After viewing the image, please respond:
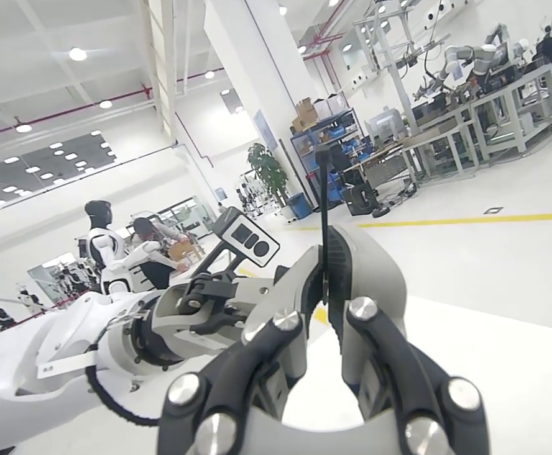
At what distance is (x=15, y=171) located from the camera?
735.0 cm

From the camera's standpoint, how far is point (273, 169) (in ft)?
20.43

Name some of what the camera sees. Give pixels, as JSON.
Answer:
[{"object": "upright zip tie", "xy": [324, 203]}]

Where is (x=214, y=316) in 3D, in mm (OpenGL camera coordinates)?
(-54, -83, -264)

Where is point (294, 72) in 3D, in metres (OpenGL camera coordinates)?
(0.441, 3.036, -5.634)

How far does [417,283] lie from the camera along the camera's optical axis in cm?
178.7

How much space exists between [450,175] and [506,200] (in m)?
1.53

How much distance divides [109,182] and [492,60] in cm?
810.4

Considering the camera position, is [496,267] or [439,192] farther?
[439,192]

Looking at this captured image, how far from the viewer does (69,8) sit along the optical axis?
20.814 ft

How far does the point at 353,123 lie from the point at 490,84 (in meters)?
2.82

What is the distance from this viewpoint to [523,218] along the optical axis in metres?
1.76

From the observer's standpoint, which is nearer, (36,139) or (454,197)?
(454,197)

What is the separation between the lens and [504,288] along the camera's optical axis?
1296mm

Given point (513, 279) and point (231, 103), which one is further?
point (231, 103)

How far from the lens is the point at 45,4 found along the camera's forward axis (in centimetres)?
608.4

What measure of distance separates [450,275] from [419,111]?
340.9 cm

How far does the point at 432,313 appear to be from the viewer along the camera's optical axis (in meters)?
0.48
